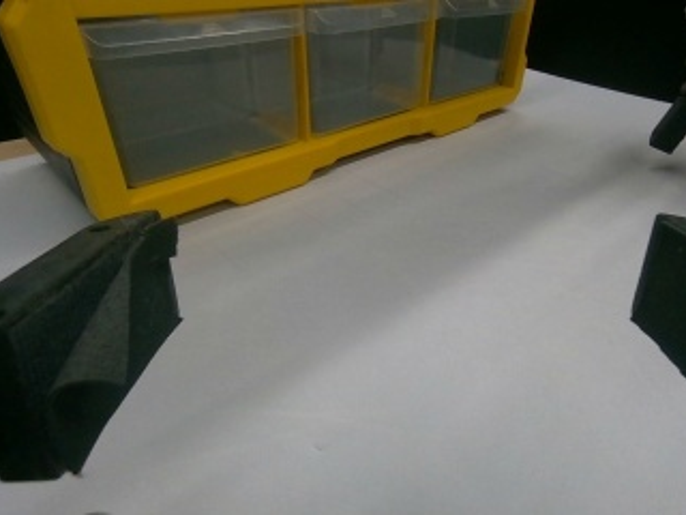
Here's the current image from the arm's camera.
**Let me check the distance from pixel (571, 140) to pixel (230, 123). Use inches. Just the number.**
11.5

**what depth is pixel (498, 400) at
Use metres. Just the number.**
0.172

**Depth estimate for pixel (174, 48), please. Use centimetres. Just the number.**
22.8

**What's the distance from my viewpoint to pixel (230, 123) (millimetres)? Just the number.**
273

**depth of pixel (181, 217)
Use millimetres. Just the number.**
281

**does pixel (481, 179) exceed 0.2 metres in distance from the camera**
Yes.

